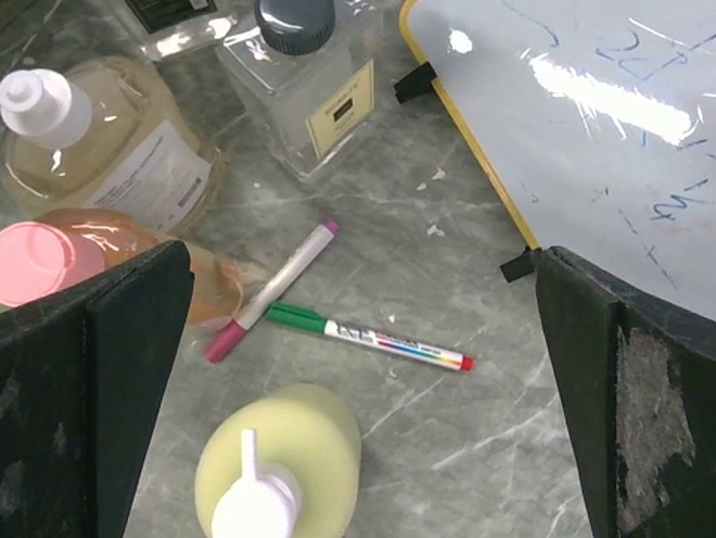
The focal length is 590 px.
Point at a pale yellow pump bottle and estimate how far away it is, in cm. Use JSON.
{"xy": [280, 492], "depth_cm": 22.2}
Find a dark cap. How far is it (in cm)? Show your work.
Pixel: (293, 9)
Edges: (259, 25), (333, 1)
Span in pixels = sqrt((333 - 259)^2 + (25 - 1)^2) = 78 px
True span ≈ 3.4 cm
Depth = focal length * true span / span in pixels = 590 * 3.4 / 78 = 25.7 cm
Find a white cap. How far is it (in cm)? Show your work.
Pixel: (45, 109)
Edges: (27, 137), (60, 75)
Span in pixels = sqrt((60 - 27)^2 + (137 - 75)^2) = 70 px
True span ≈ 2.9 cm
Depth = focal length * true span / span in pixels = 590 * 2.9 / 70 = 24.4 cm
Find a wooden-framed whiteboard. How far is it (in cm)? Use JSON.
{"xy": [637, 52], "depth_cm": 35.2}
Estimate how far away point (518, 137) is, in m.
0.390
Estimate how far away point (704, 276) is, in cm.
34.5
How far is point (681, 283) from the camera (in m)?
0.351
